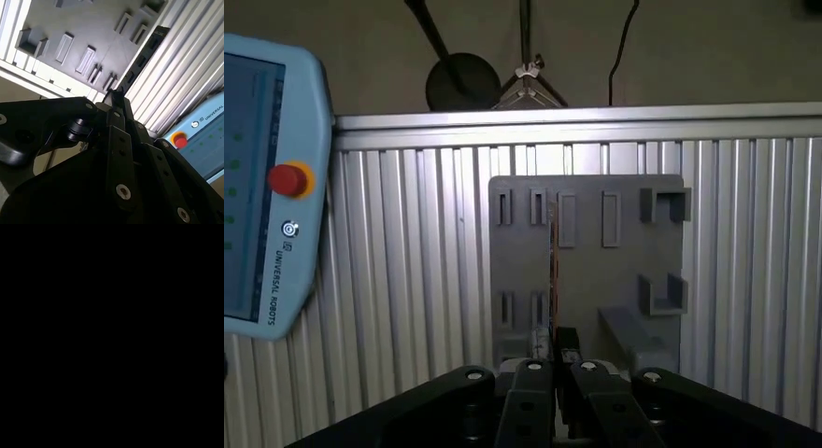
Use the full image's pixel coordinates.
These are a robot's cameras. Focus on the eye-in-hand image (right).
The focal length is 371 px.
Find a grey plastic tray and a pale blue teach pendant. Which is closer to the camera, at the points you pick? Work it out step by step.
Grey plastic tray: at (616, 272), depth ≈ 39.6 cm
Pale blue teach pendant: at (261, 186), depth ≈ 35.9 cm
Depths: 35.9 < 39.6
Answer: pale blue teach pendant
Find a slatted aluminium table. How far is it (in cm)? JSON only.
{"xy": [411, 279], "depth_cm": 40.7}
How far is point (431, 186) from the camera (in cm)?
39.6
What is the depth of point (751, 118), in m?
0.389
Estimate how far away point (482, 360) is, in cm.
41.4
